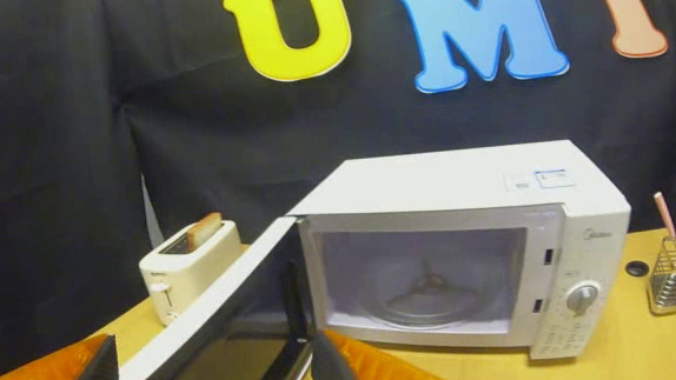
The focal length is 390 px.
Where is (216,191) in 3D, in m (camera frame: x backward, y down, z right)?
(-1.047, 0.004, -0.340)

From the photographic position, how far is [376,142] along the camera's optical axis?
878 millimetres

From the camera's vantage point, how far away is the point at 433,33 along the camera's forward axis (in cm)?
75.3

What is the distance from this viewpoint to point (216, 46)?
3.054 feet

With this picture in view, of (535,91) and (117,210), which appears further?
(117,210)

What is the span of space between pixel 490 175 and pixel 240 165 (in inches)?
27.26

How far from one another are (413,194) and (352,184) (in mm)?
121

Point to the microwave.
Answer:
[464,245]

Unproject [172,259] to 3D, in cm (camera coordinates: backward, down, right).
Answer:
(-59.0, 13.6, -27.0)

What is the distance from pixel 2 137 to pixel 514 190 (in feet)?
3.472

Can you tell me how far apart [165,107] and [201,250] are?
624mm

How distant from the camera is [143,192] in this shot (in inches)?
42.92

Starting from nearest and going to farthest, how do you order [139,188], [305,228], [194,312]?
1. [194,312]
2. [305,228]
3. [139,188]

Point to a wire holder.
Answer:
(674, 273)

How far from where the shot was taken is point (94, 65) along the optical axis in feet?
3.102

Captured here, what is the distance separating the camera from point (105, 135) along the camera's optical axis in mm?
973

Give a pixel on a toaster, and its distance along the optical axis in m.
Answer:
(185,268), 0.582 m

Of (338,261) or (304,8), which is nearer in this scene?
(338,261)

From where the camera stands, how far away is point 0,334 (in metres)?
0.606

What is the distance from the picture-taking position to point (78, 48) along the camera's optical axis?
891 mm
